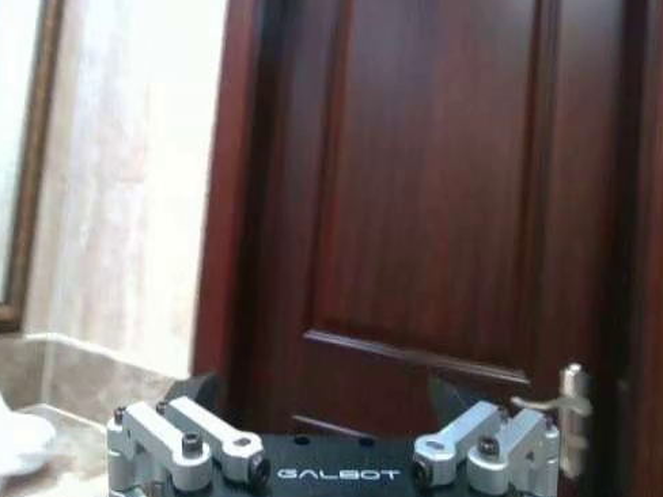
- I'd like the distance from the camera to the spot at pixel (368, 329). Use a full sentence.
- The spot at pixel (368, 329) sits 88.0 cm from the camera.
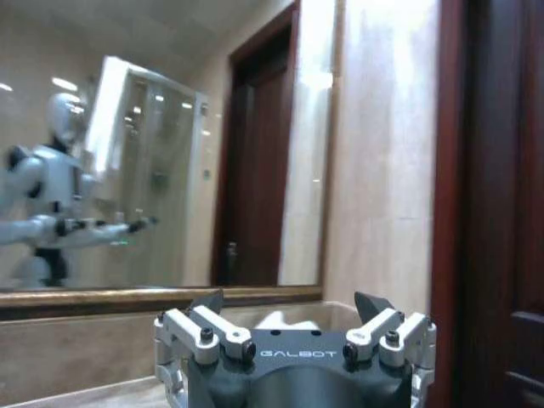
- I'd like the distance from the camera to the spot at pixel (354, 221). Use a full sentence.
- The spot at pixel (354, 221) sits 109.8 cm from the camera.
